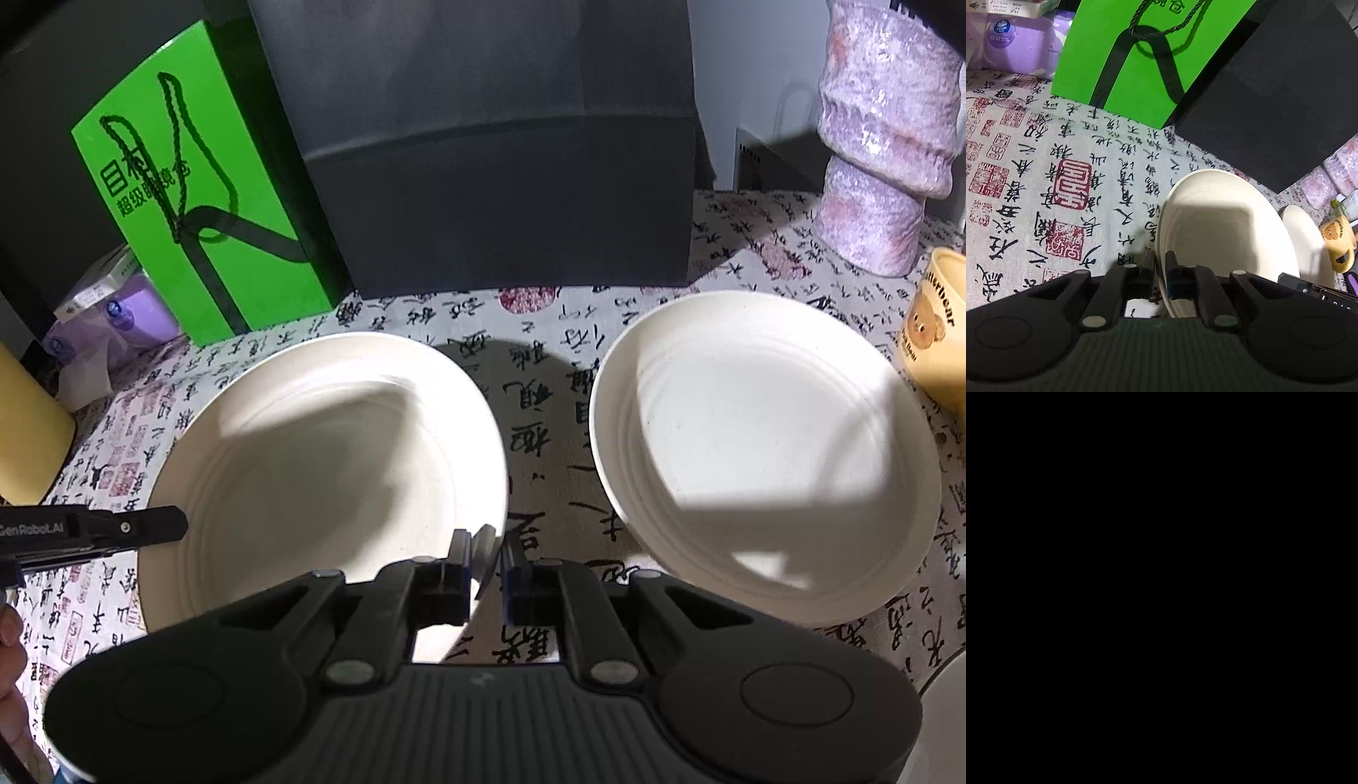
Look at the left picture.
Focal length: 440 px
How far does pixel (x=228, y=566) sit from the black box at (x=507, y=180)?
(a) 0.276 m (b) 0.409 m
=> a
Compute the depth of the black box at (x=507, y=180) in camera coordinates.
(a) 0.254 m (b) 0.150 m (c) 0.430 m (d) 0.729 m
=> a
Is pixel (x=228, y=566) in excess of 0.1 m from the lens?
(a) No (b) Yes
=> b
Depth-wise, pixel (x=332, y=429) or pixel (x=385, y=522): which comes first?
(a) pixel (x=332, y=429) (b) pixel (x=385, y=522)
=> b
